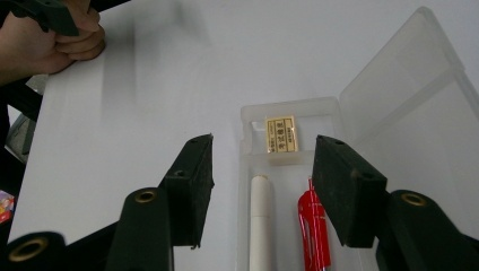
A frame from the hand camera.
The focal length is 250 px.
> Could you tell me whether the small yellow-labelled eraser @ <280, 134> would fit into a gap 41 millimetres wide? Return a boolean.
true
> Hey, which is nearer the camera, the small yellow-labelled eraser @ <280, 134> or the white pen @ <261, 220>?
white pen
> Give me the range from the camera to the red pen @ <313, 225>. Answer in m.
0.146
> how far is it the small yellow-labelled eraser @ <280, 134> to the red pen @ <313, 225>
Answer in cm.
6.5
